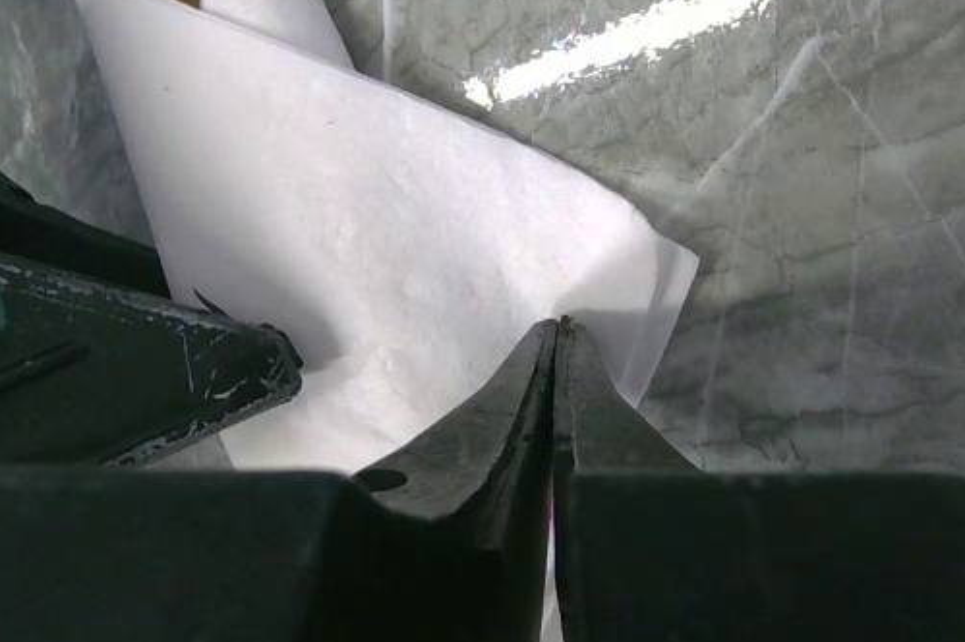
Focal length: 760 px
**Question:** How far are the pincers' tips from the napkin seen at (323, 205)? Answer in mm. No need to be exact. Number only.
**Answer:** 55

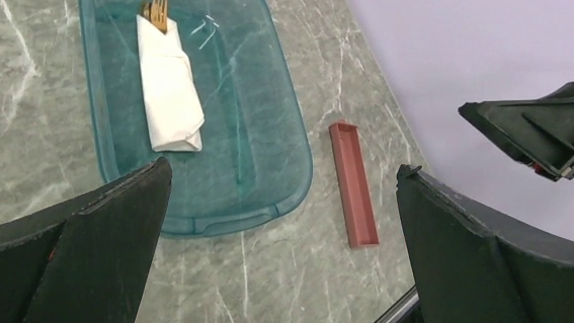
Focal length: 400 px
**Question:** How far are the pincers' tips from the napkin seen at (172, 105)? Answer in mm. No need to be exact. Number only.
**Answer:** 362

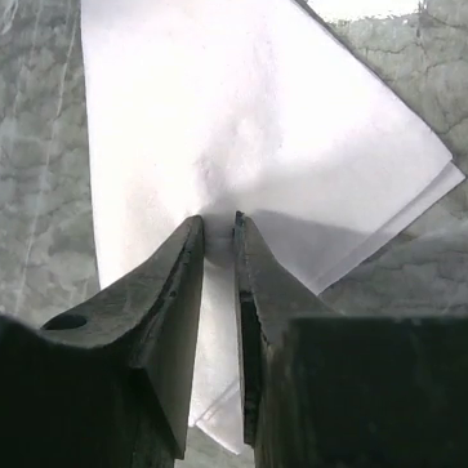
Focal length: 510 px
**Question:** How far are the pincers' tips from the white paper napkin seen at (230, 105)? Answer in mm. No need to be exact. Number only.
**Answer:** 36

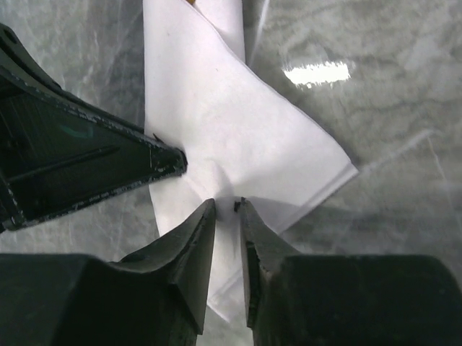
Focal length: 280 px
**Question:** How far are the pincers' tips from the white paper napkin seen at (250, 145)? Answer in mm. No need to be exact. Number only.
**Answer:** 34

